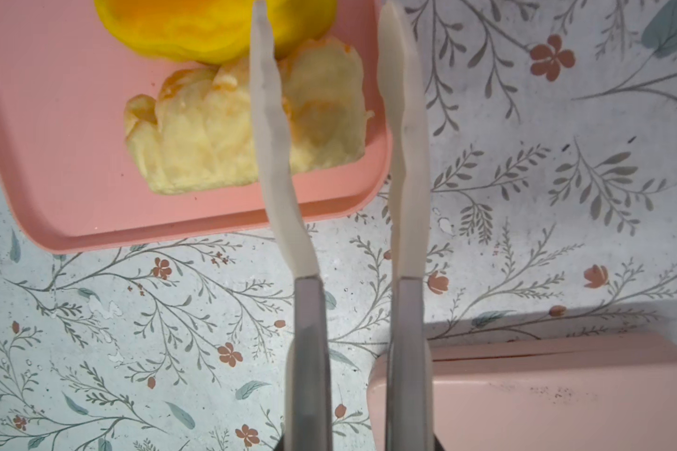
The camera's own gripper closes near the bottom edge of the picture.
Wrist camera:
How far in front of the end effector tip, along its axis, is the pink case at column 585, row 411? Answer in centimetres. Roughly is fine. About 4 centimetres, forward only.
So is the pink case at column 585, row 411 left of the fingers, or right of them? Confirmed: right.
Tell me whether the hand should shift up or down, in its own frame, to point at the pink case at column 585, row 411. Go down.
